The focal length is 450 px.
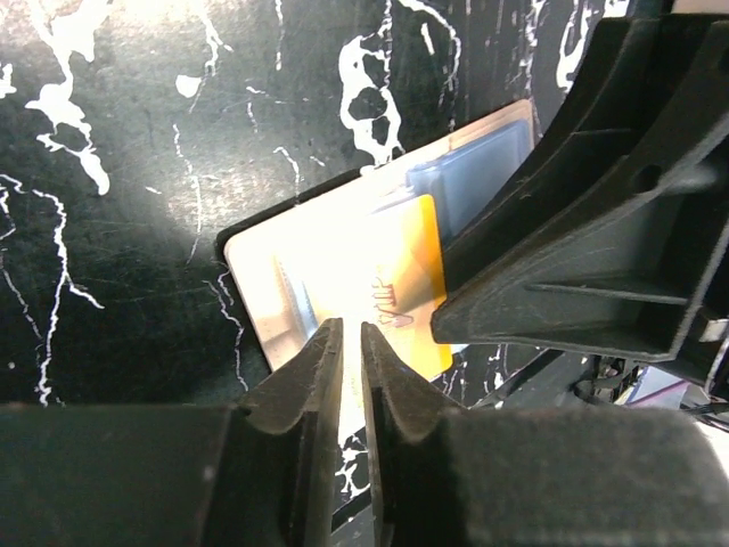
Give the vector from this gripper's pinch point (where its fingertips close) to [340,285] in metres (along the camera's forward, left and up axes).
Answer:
(0.015, 0.004, 0.015)

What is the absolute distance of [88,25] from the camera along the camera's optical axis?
0.102 metres

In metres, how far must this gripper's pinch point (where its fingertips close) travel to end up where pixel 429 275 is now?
0.049

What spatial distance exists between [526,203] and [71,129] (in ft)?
0.478

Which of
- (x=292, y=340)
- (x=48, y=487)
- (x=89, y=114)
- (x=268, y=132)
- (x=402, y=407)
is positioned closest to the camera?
(x=48, y=487)

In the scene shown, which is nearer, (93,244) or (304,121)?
(93,244)

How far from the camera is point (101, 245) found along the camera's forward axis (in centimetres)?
11.8

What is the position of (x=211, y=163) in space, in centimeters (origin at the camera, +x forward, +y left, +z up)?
(12.9, 4.2, 3.3)

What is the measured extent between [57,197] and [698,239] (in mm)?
179

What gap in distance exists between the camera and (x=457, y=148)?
186 millimetres

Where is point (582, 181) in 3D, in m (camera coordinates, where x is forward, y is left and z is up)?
(0.164, -0.084, 0.035)

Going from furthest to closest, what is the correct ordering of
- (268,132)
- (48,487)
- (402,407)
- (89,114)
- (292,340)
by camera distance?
(292,340)
(268,132)
(89,114)
(402,407)
(48,487)

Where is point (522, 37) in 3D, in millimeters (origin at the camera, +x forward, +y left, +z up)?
(193, -73, 105)

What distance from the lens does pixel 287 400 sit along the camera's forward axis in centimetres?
8.0

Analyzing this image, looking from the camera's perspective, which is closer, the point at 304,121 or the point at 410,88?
the point at 304,121

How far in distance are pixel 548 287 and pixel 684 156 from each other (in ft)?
0.174

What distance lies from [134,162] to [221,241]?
3.3 centimetres

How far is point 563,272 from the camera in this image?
0.149 meters

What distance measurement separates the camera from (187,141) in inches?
4.85

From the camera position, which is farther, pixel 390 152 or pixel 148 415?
pixel 390 152

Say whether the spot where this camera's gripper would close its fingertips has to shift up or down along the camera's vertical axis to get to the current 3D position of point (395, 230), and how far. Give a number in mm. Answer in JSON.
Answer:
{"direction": "up", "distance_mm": 36}

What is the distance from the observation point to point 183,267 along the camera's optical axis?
133mm

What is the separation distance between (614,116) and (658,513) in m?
0.161

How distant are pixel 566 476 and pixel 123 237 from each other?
0.122 m

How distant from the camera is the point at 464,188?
0.629 feet

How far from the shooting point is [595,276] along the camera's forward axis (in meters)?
0.150

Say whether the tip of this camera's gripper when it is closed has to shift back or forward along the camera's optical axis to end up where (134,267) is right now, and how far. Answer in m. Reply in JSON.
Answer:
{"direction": "back", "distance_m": 0.025}
